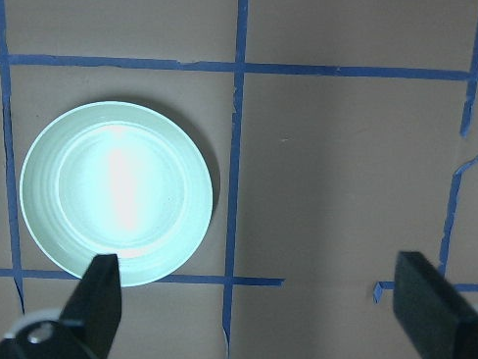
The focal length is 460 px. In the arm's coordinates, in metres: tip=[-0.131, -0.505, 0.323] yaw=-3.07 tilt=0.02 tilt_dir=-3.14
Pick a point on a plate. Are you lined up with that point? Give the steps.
Plate: at (116, 180)
Going straight down, the gripper lands at: (235, 126)
Gap right in the picture ≈ -0.127 m
Gap up in the picture ≈ -0.054 m
Picture right, in the arm's axes = (cos(yaw), sin(yaw)) = (cos(-3.07), sin(-3.07)) = (-0.997, -0.072)
Picture up, in the arm's axes = (-sin(yaw), cos(yaw)) = (0.072, -0.997)
Move = gap right × picture right + gap up × picture up = -0.127 × (-0.997, -0.072) + (-0.054) × (0.072, -0.997) = (0.123, 0.063) m
New position = tip + move = (-0.131, -0.505) + (0.123, 0.063) = (-0.008, -0.442) m
Length of the move = √(0.123² + 0.063²) = 0.138 m
Lined up (within 0.02 m)? 0.138 ≥ 0.02, so no
